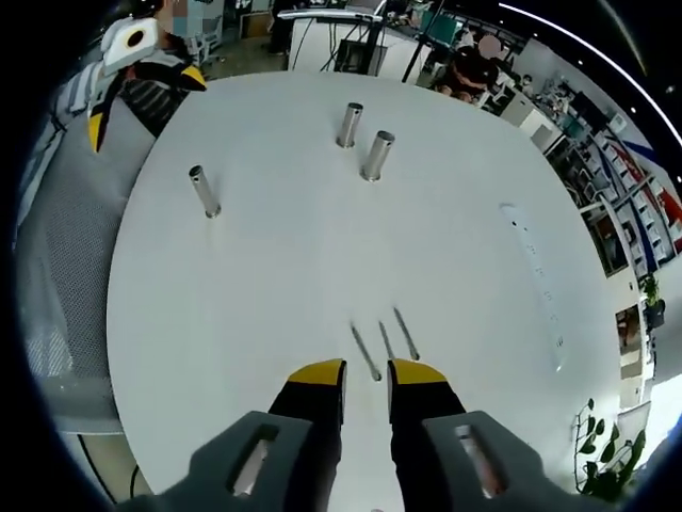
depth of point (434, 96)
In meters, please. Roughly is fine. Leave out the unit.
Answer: 0.48
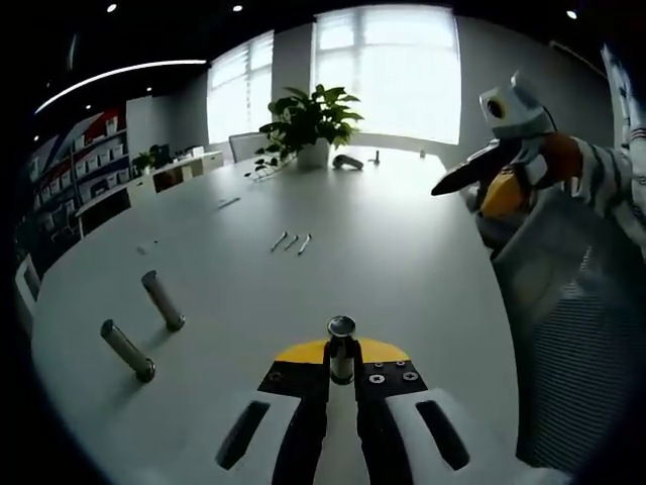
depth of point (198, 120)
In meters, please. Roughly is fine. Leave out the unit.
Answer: 3.15
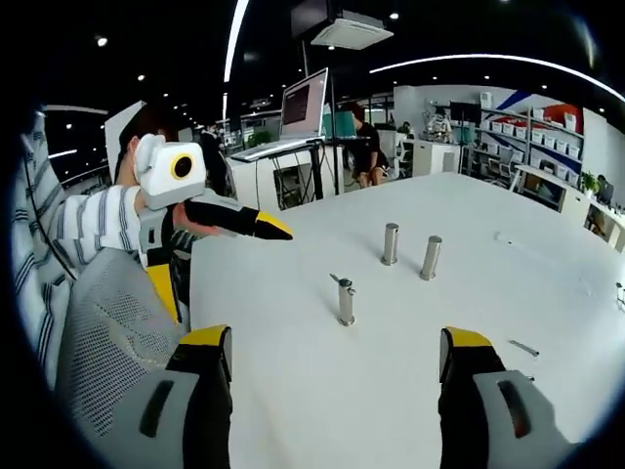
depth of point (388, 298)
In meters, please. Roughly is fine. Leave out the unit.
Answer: 0.26
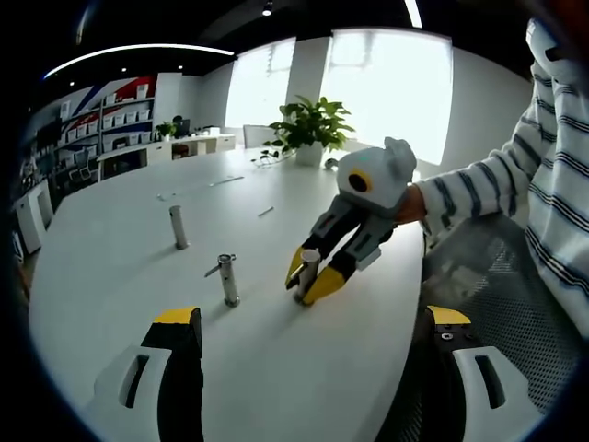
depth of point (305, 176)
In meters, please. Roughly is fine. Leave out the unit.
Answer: 0.73
